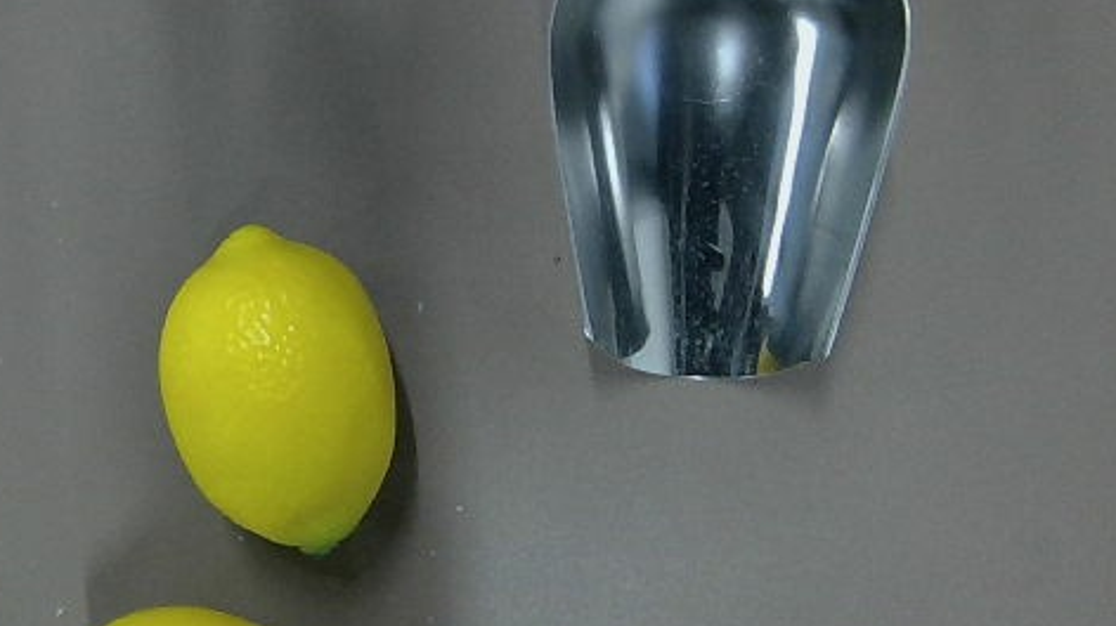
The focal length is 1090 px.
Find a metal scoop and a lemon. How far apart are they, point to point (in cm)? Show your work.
Metal scoop: pixel (731, 15), depth ≈ 29.8 cm
Lemon: pixel (280, 395), depth ≈ 28.7 cm
Offset across the image ≈ 15.8 cm
Depth offset = 29.8 - 28.7 = 1.1 cm
Straight-line distance = sqrt(offset across the image^2 + depth offset^2) = sqrt(15.8^2 + 1.1^2) = 15.8 cm
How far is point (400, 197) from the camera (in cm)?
35.0
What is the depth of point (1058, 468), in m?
0.324
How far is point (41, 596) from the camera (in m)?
0.357
